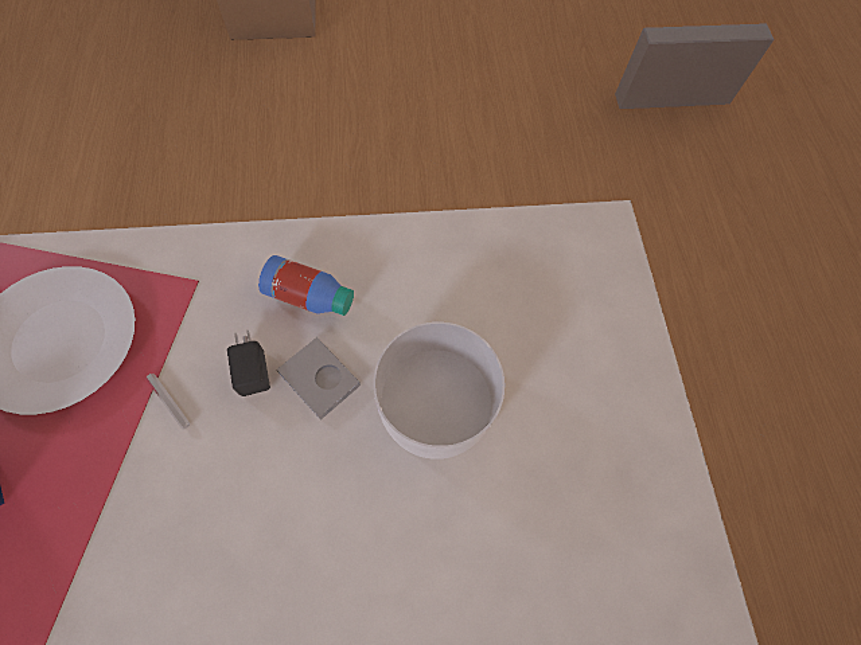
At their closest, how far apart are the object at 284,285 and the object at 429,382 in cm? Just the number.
7.5
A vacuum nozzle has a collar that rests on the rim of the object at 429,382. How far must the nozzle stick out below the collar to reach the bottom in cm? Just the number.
6.6
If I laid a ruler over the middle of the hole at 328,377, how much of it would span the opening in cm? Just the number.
2.7
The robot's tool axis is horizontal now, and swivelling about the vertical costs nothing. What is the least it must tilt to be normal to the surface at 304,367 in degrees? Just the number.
90
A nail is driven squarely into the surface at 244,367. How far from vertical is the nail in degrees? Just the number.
0
